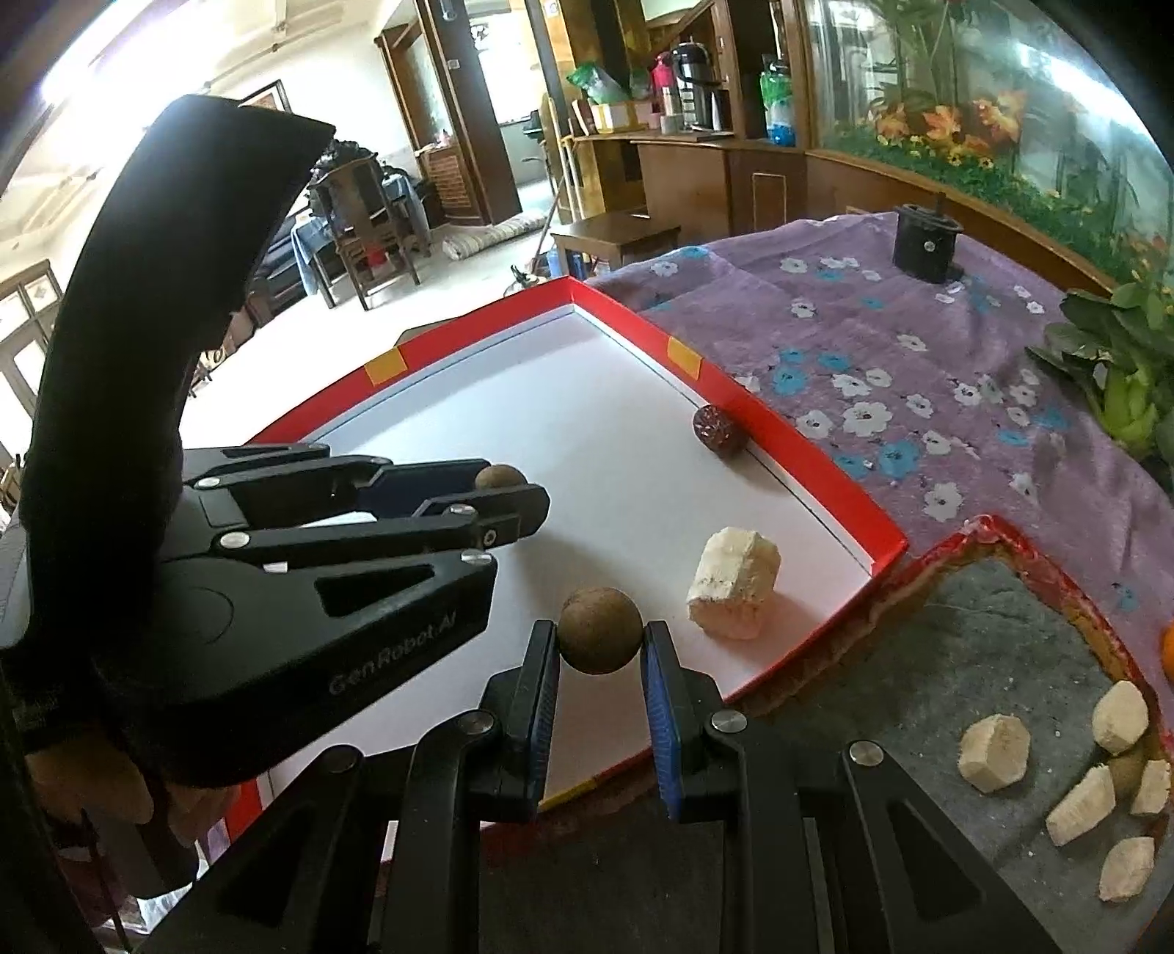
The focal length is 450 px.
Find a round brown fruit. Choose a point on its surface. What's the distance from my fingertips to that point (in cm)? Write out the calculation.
Where the fingertips would meet: at (595, 647), depth ≈ 12.9 cm
Round brown fruit: at (601, 627), depth ≈ 10.9 cm
Ahead = object depth − fingertip depth = 10.9 − 12.9 = -2.0 cm
Right of the fingertips ≈ 0.1 cm
Down from the fingertips ≈ -1.1 cm
Distance = √(ahead² + right² + down²) = √((-2.0)² + 0.1² + (-1.1)²) = 2.3 cm
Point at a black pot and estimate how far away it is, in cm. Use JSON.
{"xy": [923, 249], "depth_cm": 26.0}
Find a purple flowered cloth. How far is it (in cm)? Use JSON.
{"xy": [915, 382], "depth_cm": 20.4}
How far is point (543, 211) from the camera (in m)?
2.825
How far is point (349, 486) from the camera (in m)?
0.135
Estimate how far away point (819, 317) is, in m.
0.252
